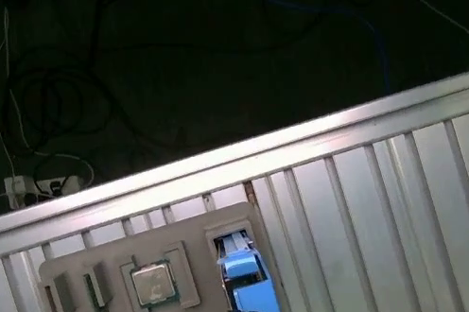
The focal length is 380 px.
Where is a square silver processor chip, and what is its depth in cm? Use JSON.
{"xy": [152, 281], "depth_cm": 33.1}
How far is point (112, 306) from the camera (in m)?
0.343
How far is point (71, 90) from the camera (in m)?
1.187
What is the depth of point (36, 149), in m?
1.190
